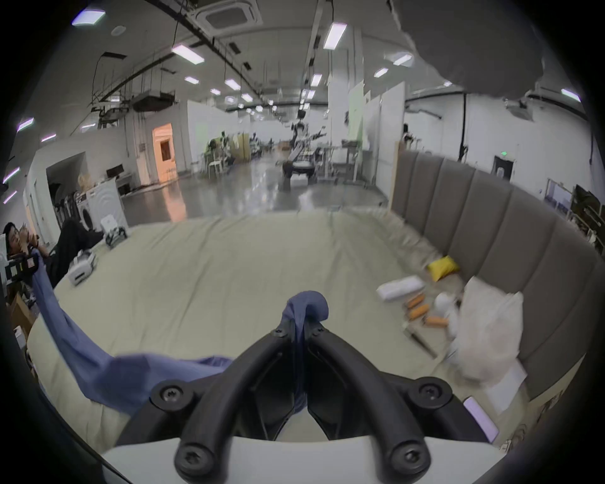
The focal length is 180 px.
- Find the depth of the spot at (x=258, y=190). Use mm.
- 3148 mm
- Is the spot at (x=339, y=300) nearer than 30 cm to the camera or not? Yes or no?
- no
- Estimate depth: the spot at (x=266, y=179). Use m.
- 3.903 m
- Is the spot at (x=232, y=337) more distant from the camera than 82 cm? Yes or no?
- no
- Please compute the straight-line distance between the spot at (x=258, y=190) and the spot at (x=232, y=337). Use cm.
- 311.0 cm
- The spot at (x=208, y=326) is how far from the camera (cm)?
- 35.7 cm
